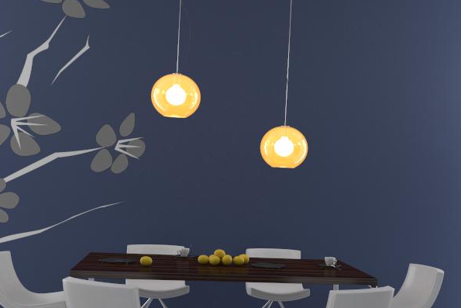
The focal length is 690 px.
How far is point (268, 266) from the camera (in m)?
5.084
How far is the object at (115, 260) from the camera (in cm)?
494.4
